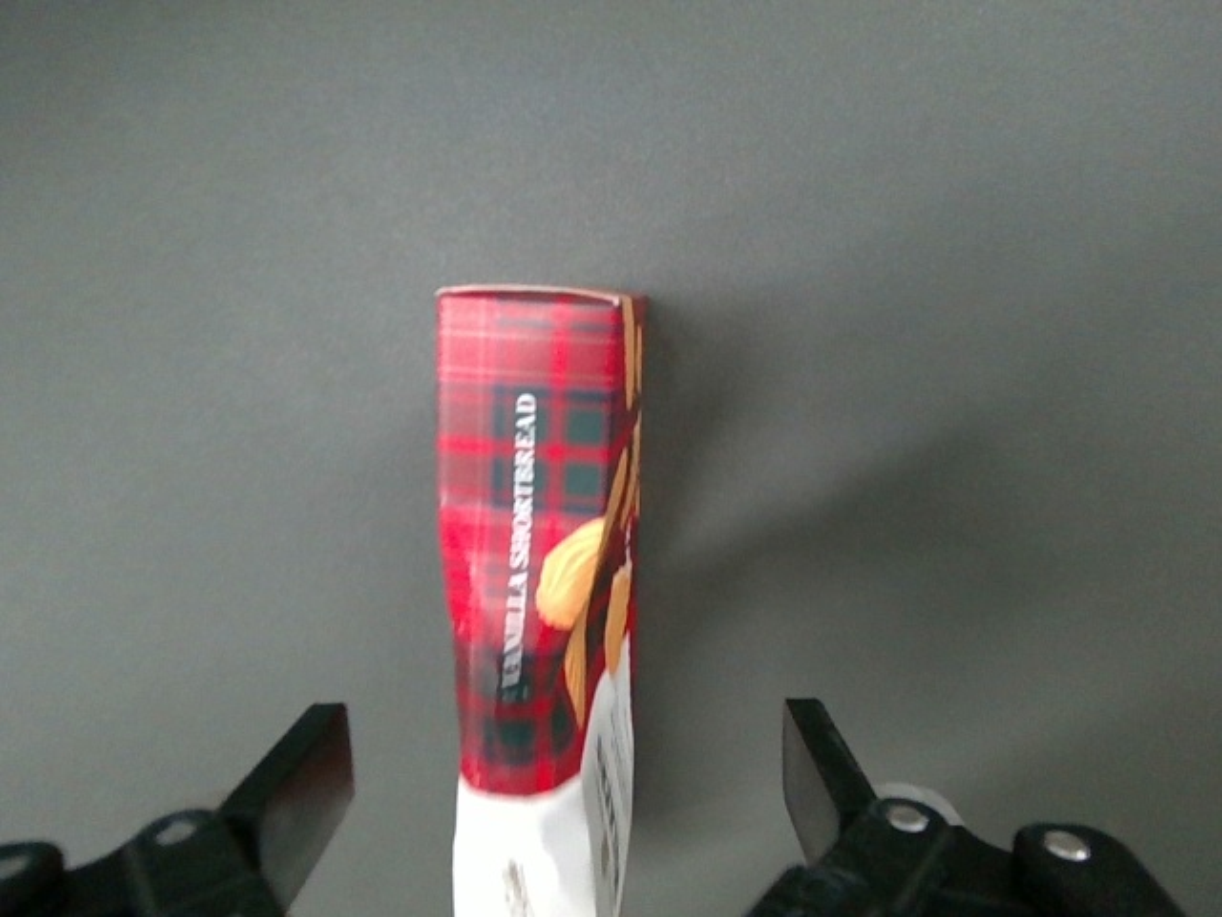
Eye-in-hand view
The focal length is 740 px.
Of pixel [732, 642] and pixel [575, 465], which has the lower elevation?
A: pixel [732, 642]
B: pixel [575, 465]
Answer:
A: pixel [732, 642]
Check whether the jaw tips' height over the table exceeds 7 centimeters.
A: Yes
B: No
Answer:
A: Yes
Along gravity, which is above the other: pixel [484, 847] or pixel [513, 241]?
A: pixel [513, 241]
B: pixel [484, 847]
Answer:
B: pixel [484, 847]
